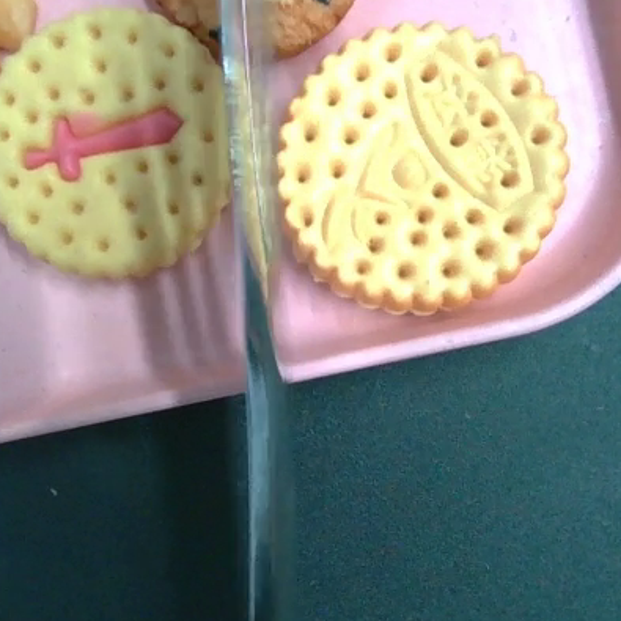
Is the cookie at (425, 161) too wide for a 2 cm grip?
Yes
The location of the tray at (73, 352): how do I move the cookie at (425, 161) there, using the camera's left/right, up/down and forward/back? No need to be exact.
Left 6 cm / down 3 cm / forward 2 cm
